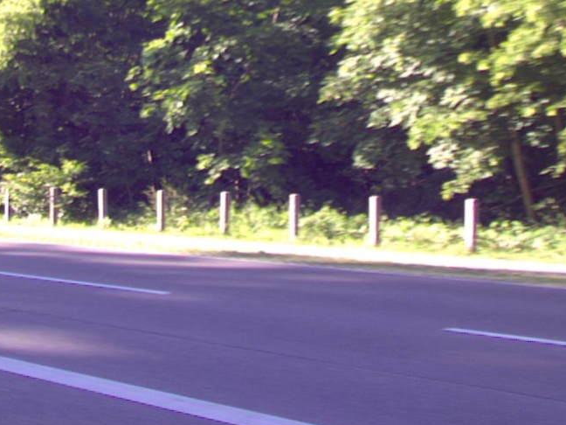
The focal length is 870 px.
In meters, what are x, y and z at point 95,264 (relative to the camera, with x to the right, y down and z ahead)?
(-2.39, 0.65, 10.93)

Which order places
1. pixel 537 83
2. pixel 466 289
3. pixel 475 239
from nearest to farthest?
pixel 466 289
pixel 537 83
pixel 475 239

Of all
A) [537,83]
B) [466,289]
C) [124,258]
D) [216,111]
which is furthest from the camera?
[216,111]

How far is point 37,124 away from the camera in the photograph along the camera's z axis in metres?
22.8

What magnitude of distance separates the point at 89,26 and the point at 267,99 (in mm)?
7635

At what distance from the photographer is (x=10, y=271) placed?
10.2 metres

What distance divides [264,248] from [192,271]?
319 centimetres

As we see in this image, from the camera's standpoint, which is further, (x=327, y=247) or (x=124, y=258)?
(x=327, y=247)

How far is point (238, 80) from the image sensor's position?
23.4 meters

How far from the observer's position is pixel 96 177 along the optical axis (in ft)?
72.0

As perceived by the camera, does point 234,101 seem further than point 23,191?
No

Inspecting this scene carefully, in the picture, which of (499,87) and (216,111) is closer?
(499,87)

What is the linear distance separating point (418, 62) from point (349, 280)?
21.3ft

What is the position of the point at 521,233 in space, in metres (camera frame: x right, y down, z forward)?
(4.01, 0.33, 15.84)

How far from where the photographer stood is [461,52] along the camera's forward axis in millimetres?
14549

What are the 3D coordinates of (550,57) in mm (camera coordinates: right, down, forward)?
(4171, -2416, 14484)

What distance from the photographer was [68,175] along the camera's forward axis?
20951 mm

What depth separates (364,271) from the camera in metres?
10.8

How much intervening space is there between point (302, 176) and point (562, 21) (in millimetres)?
8804

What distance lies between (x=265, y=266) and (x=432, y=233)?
611 cm

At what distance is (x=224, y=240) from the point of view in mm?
15728

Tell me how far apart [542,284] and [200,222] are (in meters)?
9.92

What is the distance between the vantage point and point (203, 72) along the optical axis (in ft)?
59.4
